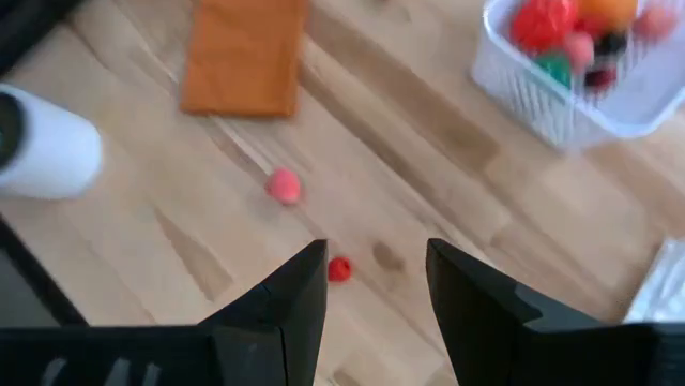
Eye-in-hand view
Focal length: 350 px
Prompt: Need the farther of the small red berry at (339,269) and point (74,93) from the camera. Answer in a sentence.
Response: Point (74,93) is further away.

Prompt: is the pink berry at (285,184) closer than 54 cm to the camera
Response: yes

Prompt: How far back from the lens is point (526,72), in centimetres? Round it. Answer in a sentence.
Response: The depth is 26 cm.

